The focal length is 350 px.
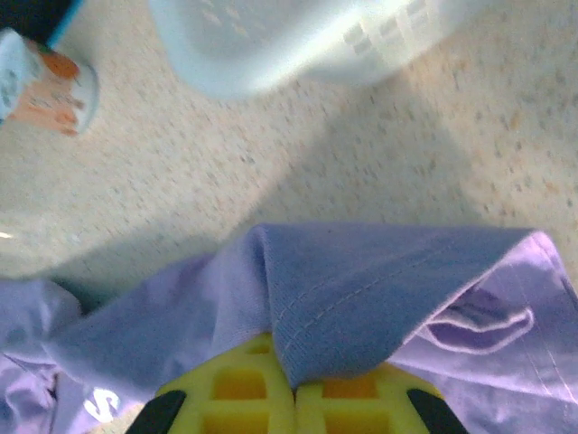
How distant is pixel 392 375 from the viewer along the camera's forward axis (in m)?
0.068

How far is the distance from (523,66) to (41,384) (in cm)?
43.3

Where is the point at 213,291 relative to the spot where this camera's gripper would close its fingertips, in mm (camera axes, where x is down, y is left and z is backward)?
(11, 51, -136)

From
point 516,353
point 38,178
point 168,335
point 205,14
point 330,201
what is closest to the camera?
point 205,14

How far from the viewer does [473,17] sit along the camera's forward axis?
168 mm

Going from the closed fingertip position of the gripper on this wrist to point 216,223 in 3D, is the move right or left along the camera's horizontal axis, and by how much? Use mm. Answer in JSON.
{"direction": "left", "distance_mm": 53}

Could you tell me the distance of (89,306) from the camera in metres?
0.321

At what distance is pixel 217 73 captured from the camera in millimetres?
107

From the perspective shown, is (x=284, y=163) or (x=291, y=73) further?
(x=284, y=163)

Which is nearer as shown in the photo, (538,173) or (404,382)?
(404,382)

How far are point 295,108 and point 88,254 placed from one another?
243 mm

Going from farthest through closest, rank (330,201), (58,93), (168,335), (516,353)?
(58,93) > (168,335) > (330,201) > (516,353)

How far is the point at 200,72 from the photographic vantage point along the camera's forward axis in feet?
0.363

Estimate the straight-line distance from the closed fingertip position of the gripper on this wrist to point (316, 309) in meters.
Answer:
0.018

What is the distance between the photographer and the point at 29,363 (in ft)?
1.037

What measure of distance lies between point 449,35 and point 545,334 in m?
0.143

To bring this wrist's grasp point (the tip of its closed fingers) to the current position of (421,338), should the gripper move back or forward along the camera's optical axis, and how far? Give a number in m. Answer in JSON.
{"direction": "forward", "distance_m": 0.062}

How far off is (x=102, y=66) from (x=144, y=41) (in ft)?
0.208

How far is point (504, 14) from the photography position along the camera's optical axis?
161mm

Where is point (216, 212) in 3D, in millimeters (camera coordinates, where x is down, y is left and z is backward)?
(-5, 51, -246)

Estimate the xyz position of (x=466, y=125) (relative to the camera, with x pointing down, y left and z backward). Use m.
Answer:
(-0.045, -0.084, -0.167)

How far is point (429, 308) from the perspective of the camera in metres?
0.089

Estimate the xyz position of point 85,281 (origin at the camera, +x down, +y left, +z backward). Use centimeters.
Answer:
(5.7, 19.1, -32.7)

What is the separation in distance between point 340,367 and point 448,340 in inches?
3.89

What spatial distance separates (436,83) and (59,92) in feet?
1.030

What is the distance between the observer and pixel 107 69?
332mm
